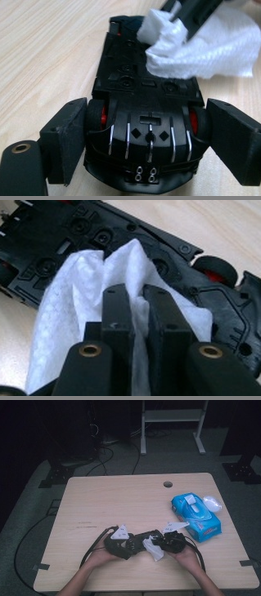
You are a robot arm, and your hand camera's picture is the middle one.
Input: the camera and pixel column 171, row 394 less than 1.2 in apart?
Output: Nope.
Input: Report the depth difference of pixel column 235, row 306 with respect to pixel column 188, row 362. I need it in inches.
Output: Approx. 1.3 in.
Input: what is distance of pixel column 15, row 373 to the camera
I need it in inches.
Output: Approx. 5.3 in.
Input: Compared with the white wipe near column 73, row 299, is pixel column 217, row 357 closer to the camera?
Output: Yep.
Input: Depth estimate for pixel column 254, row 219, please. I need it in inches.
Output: Approx. 7.2 in.
